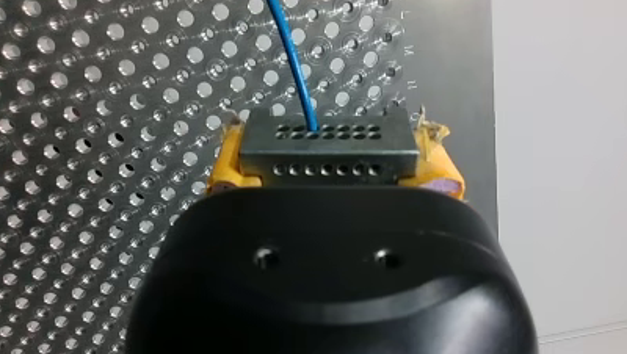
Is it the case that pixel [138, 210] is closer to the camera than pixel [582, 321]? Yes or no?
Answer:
Yes
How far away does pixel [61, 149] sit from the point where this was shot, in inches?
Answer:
11.4
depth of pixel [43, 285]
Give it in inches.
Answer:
12.7
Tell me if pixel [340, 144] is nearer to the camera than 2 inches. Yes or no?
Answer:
No
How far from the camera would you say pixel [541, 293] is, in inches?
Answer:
13.9
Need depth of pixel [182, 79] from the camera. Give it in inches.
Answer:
10.9
